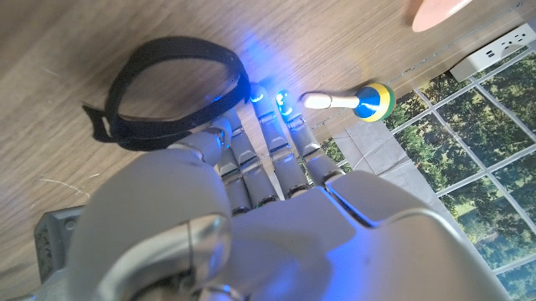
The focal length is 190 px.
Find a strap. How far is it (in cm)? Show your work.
Position in the image: (140, 135)
Opposite edges: (94, 130), (232, 51)
Size in pixels = √((232 - 94)² + (130 - 51)²) = 159 px
True size ≈ 9.8 cm
Depth = focal length × true size / size in pixels = 190 × 9.8 / 159 = 11.7 cm
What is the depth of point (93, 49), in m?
0.08
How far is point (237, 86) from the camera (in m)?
0.14
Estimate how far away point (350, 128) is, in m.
0.62
